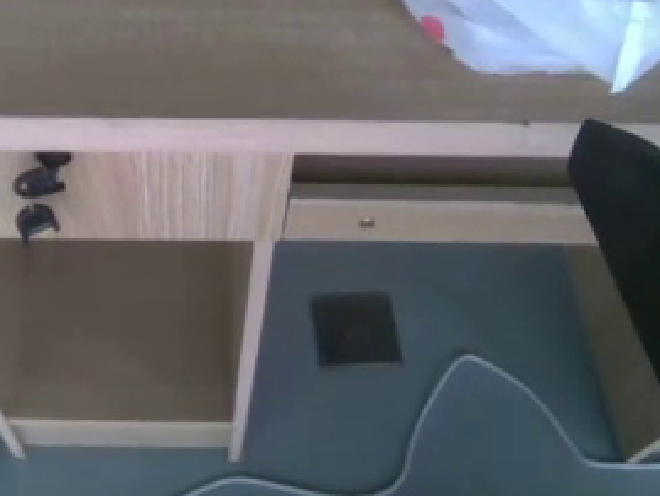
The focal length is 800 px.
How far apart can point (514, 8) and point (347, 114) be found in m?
0.099

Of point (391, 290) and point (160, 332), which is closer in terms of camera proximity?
point (160, 332)

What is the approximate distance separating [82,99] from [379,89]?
0.163 metres

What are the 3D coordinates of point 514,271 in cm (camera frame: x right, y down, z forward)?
(26.1, 3.2, 125.8)

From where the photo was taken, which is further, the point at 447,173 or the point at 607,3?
the point at 447,173

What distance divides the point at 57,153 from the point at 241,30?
0.129 metres

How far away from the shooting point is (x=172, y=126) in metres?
0.420

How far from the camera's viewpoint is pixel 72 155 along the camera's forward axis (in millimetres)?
449

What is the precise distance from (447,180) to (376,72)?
0.116 metres

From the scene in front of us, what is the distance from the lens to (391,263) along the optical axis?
4.031 feet

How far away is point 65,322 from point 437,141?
25.32 inches

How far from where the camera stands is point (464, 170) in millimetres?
546

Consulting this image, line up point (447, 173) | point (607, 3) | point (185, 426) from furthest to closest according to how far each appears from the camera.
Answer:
point (185, 426), point (447, 173), point (607, 3)

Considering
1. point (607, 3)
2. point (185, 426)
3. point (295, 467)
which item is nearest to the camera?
point (607, 3)

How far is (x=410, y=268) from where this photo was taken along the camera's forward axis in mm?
1230

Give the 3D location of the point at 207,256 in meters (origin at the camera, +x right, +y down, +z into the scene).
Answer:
(-0.160, 0.012, 1.031)

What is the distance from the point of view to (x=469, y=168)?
21.43 inches

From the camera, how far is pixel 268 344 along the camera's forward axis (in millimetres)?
1137

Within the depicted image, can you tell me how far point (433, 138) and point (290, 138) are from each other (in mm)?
77

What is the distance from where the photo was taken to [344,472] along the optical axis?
1068mm

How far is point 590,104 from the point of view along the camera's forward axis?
1.522ft

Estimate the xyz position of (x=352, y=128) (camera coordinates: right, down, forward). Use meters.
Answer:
(0.010, -0.064, 0.438)

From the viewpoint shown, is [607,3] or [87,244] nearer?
[607,3]
